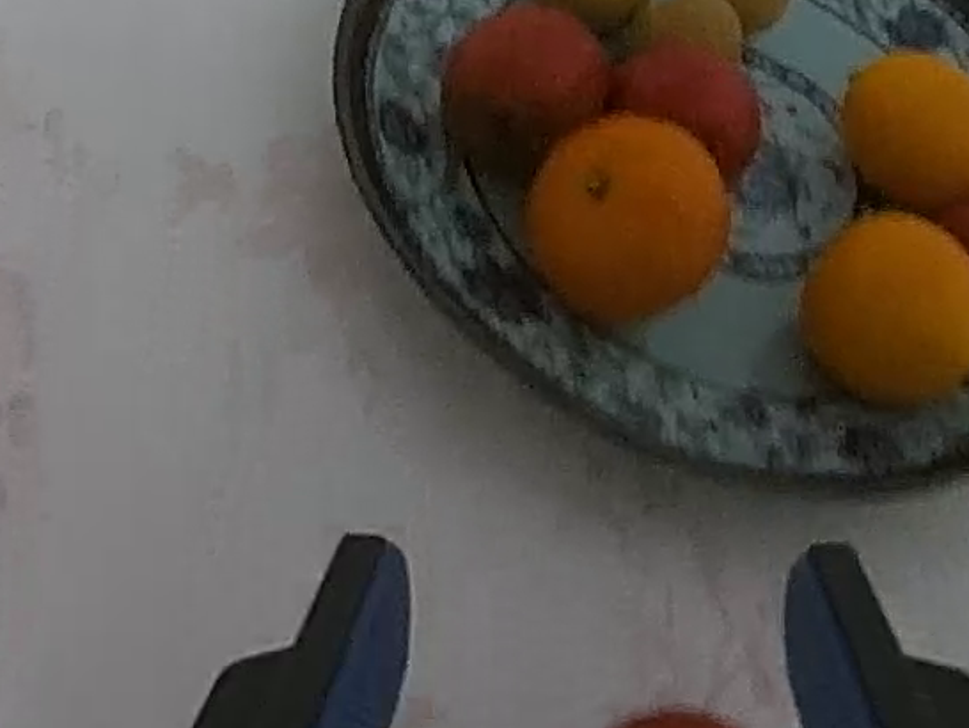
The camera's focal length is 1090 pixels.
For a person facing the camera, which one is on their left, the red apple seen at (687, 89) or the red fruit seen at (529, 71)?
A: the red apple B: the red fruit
A: the red apple
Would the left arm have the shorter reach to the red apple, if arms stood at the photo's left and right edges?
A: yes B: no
B: no
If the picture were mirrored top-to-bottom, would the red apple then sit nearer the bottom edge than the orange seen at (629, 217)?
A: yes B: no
A: yes
